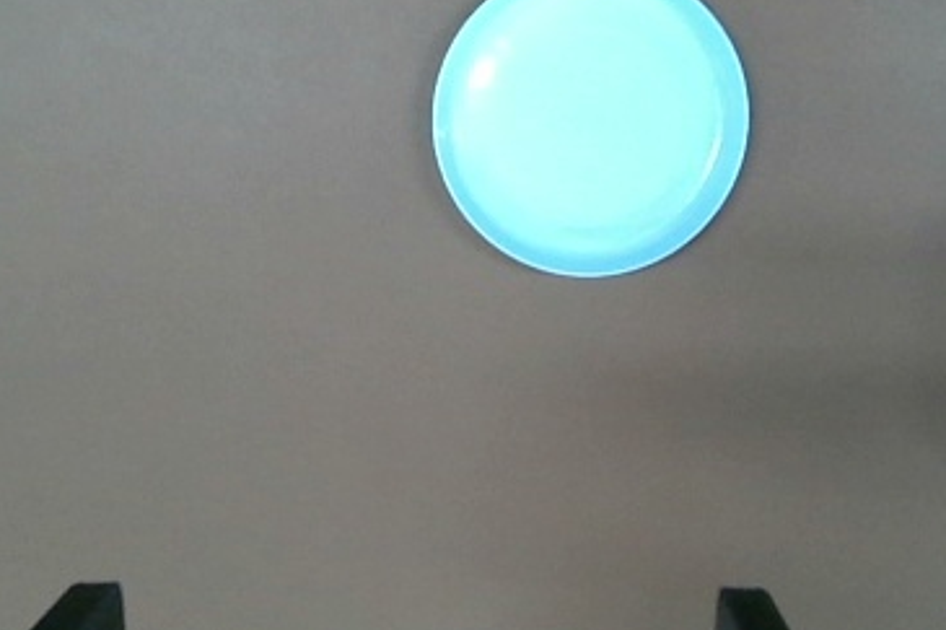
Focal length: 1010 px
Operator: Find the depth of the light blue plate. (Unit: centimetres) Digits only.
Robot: 60.3
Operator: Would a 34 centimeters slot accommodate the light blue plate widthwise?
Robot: yes
